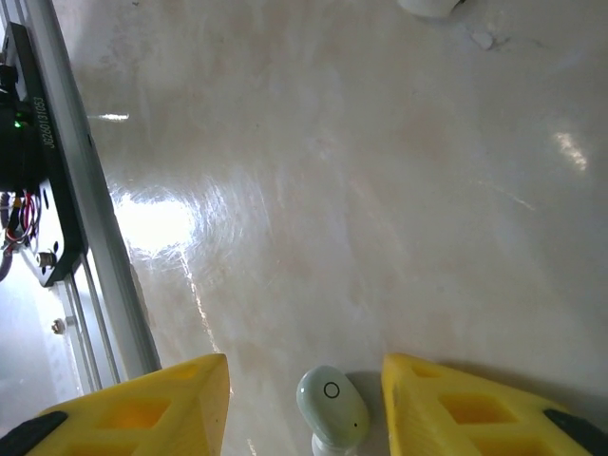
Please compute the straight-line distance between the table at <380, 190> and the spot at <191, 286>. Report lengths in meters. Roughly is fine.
0.09 m
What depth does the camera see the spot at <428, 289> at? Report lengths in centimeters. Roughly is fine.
9 cm
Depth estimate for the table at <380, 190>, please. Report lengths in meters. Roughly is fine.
0.09 m
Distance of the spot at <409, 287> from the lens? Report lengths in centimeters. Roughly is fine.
9 cm
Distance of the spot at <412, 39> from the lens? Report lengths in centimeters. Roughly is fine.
9 cm
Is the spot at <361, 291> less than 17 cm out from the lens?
yes
